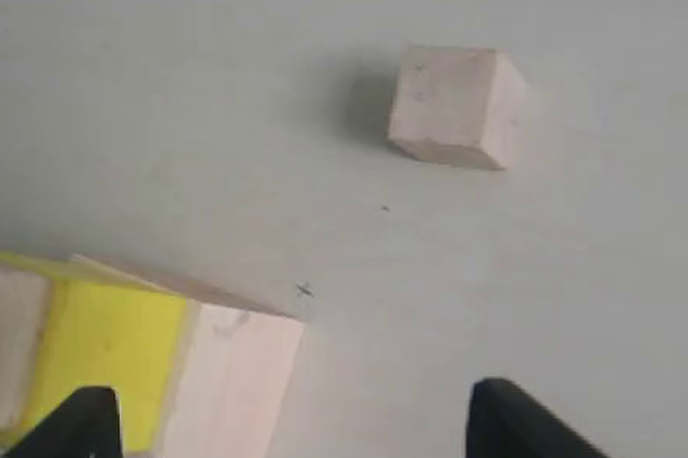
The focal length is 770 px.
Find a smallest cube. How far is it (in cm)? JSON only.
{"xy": [458, 107], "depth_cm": 30.0}
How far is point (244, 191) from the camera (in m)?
0.39
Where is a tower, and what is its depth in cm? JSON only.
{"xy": [52, 350], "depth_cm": 25.8}
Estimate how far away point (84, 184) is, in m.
0.45
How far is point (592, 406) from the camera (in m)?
0.29
